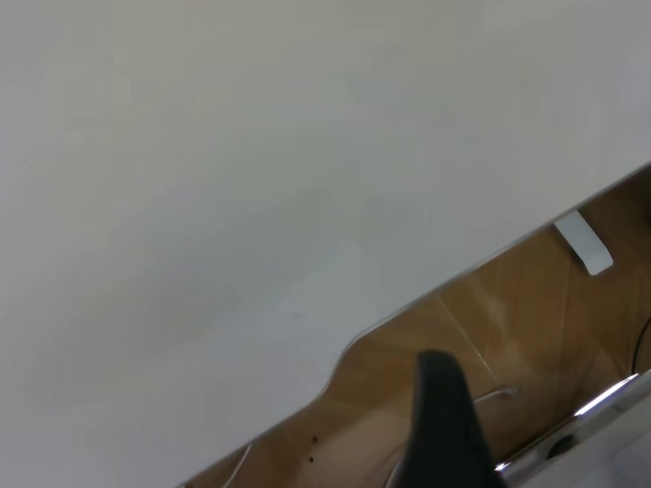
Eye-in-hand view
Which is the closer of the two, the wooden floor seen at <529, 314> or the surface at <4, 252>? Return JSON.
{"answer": "surface at <4, 252>"}
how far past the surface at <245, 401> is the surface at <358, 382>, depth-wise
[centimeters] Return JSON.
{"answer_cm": 92.0}
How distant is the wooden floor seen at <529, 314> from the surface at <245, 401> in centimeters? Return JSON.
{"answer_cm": 114.1}
